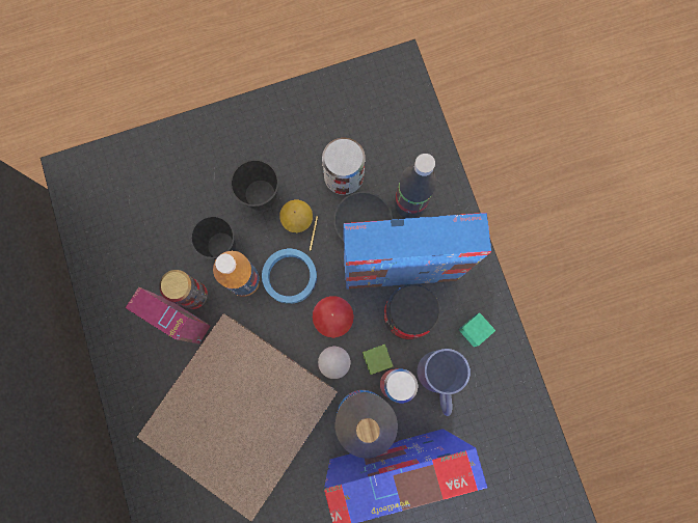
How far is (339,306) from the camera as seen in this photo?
1105mm

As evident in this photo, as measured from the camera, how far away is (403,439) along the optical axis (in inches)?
44.46

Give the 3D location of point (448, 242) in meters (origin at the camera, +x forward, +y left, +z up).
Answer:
(0.896, -0.137, 0.027)

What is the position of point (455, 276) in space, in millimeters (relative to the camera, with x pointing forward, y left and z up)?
(1117, -183, -26)

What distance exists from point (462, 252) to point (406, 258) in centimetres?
7.7

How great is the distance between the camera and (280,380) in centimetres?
108.5

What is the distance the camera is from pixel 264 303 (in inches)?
46.02

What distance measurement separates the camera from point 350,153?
1103mm

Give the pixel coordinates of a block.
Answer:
(377, 359)

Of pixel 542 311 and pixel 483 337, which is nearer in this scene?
pixel 483 337

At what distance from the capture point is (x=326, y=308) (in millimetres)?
1103

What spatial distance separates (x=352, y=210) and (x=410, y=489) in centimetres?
53.4

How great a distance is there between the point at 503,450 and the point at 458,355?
0.211 m

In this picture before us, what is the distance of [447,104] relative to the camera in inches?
75.67

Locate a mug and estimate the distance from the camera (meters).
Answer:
(444, 375), 1.145 meters

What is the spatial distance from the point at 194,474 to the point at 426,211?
61.6cm

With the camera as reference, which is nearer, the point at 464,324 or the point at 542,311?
the point at 464,324

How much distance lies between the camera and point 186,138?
4.011ft

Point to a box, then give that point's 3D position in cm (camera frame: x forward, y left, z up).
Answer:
(167, 317), at (99.2, 28.2, -8.7)
